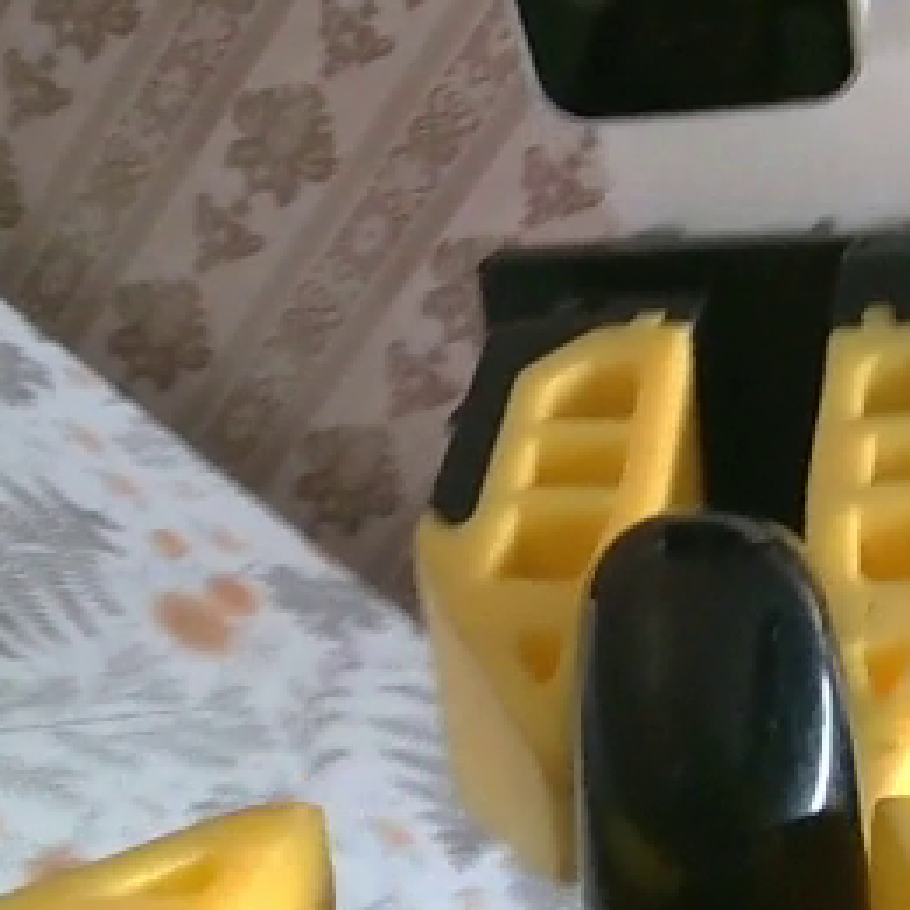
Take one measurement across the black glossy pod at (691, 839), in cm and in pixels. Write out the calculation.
Actual size ~ 1.9 cm
Edges: (577, 846), (864, 830)
Size in the image = sqrt((864 - 577)**2 + (846 - 830)**2) = 287 px
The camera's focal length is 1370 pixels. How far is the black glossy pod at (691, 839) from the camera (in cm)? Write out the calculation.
Distance from the camera = focal length * actual size / size in the image = 1370 * 1.9 / 287 = 9.1 cm
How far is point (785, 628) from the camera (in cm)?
9.7
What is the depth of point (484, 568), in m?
0.139
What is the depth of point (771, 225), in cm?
19.6
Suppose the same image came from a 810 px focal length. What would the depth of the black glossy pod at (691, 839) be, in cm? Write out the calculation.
Distance from the camera = focal length * actual size / size in the image = 810 * 1.9 / 287 = 5.4 cm
